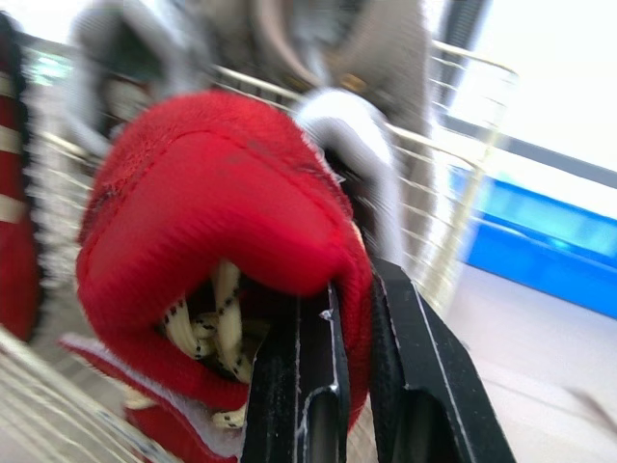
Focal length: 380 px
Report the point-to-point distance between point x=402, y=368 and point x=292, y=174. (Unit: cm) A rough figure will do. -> 4
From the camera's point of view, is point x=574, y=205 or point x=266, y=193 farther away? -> point x=574, y=205
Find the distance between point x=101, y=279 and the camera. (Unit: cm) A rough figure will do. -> 6
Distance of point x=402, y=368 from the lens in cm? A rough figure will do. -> 6
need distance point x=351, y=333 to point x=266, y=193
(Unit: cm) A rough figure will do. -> 3
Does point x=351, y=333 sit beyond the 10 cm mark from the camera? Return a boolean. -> false
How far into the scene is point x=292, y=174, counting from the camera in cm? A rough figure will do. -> 7
